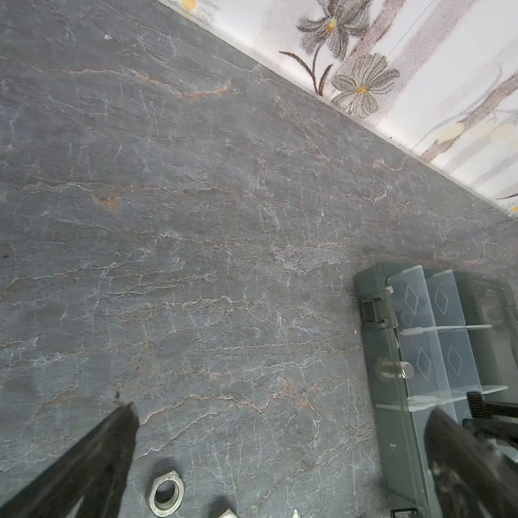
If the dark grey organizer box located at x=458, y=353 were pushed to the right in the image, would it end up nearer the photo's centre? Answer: no
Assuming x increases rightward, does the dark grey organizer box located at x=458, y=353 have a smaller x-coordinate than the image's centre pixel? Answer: no
